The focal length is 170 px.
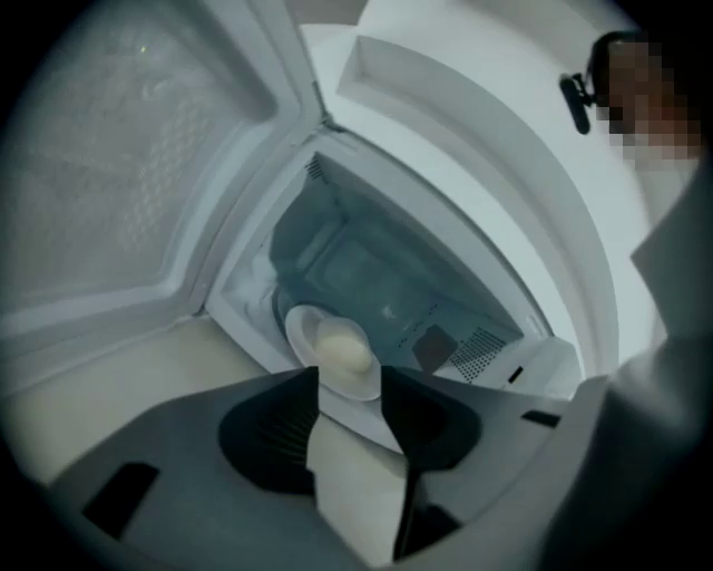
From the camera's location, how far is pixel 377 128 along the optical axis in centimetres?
11.7

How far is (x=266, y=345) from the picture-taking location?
0.493ft

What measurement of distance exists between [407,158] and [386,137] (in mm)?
28

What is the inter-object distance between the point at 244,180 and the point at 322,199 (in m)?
0.131

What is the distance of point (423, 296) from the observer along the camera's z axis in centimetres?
37.2

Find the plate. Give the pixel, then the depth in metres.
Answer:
(294, 335), 0.164 metres

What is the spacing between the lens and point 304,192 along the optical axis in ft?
0.547

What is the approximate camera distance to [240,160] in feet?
0.267

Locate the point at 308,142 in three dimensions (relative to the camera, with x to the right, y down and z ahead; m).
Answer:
(-0.041, -0.120, 0.115)

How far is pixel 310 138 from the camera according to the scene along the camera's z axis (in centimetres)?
11.3

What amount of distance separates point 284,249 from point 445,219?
8.94 inches

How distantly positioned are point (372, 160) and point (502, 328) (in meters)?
0.224

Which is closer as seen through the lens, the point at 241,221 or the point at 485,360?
the point at 241,221

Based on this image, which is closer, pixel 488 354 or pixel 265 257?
pixel 488 354

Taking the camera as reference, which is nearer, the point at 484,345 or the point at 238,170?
the point at 238,170

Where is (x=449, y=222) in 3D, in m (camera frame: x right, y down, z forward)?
(0.077, -0.051, 0.125)

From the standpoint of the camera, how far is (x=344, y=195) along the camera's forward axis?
229 millimetres

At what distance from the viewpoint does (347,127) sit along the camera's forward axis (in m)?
0.116
